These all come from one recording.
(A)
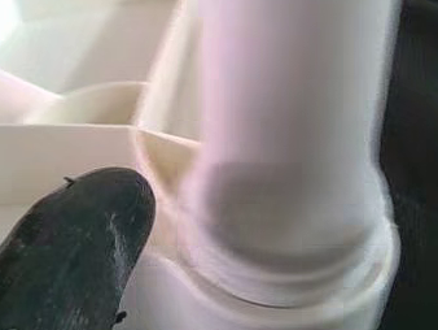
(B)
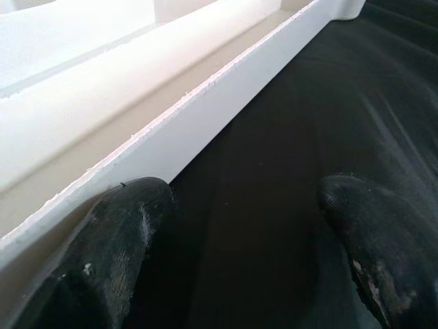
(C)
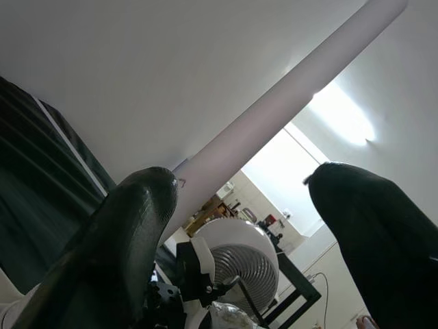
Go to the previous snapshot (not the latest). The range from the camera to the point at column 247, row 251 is 9.9 centimeters.
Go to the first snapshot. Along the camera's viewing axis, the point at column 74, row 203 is 8.1 centimeters out.
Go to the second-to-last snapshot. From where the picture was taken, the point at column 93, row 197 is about 7.9 centimeters away.
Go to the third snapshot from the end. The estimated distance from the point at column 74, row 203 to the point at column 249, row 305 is 5.6 centimeters.
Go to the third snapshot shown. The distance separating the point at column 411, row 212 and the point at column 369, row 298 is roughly 2.7 centimeters.
